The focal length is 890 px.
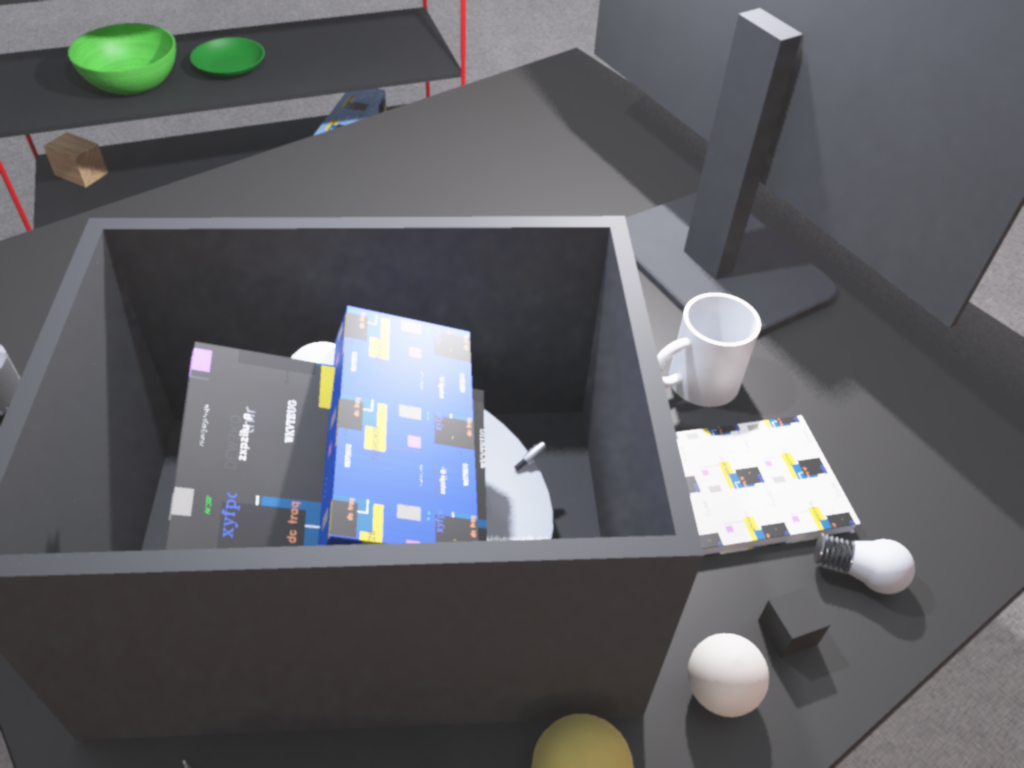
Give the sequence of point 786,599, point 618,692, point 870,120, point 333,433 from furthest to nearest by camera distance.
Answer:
1. point 870,120
2. point 786,599
3. point 618,692
4. point 333,433

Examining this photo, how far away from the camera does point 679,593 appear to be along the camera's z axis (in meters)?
0.511

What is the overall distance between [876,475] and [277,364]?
1.761ft

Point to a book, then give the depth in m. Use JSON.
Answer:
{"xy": [761, 486], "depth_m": 0.769}

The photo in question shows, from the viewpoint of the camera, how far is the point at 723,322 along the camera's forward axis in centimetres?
85.3

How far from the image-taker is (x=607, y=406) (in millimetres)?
697

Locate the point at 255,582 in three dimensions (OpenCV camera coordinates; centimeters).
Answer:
(-13.7, 10.6, 47.4)

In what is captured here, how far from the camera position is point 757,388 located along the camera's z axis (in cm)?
86.6

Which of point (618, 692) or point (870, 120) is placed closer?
point (618, 692)

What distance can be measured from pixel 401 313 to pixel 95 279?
227 mm

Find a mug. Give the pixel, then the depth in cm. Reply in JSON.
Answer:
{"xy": [707, 360], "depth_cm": 80.4}

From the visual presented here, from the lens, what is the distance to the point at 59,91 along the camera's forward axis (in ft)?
4.478

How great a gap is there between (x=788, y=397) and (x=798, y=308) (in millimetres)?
122

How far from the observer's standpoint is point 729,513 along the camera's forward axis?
74.8 cm

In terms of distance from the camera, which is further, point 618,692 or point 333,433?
point 618,692

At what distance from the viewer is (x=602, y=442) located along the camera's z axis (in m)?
0.723

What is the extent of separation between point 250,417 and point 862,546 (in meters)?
0.480

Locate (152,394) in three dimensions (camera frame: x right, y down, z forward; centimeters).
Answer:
(-30.3, 0.9, 74.8)

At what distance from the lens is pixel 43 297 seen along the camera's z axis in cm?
91.3
